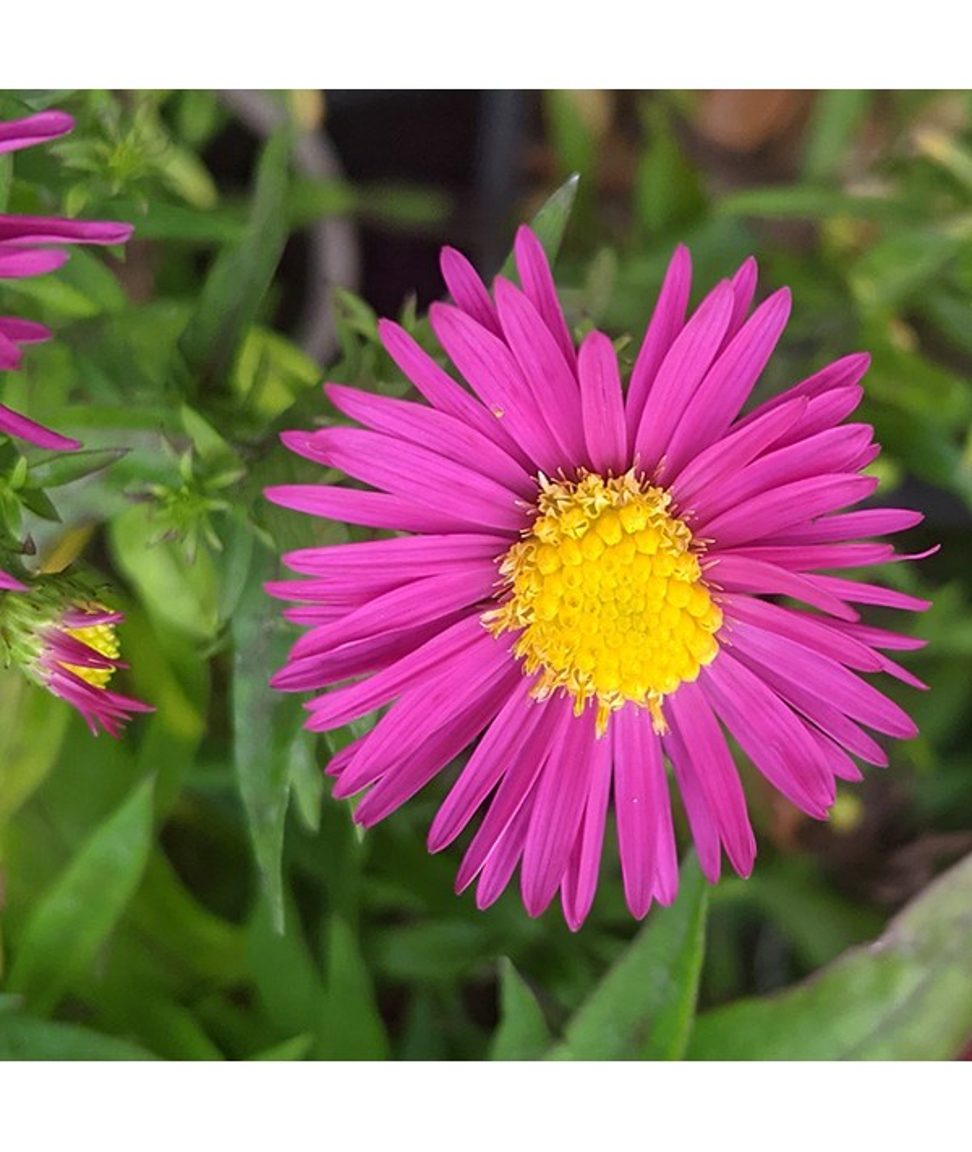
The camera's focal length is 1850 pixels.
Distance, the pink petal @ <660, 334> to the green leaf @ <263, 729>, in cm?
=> roughly 3.1 cm
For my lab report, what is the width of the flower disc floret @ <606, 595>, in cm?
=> roughly 1.2 cm
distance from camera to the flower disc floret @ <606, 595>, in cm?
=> roughly 10.0 cm
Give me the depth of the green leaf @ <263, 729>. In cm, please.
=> roughly 10.2 cm
